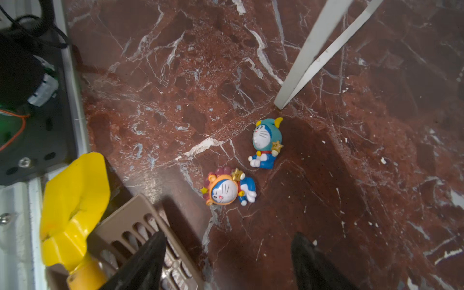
1. Tapping the brown slotted sieve on its left side as the camera sees it: will that move the brown slotted sieve away from the teal figurine?
(a) yes (b) no
b
2. If this camera image were flipped horizontally once, which side of the teal figurine would the brown slotted sieve be on: left or right?
(a) left (b) right
b
3. Turn the image a quarter turn counterclockwise. Which of the brown slotted sieve or the teal figurine would then be further right?
(a) the brown slotted sieve (b) the teal figurine
a
